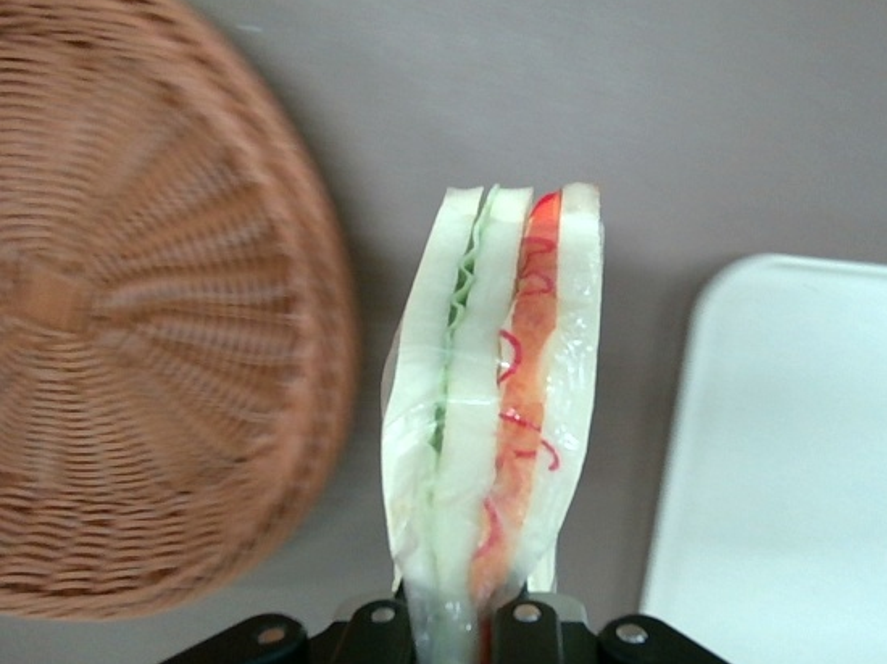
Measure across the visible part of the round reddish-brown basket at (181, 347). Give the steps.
Real span ≈ 24.9 cm
Opposite edges: (179, 2), (179, 603)
Apparent span = 603 - 2 = 601 px
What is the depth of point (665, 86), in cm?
27.0
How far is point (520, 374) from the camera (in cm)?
13.9
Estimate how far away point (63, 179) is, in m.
0.27
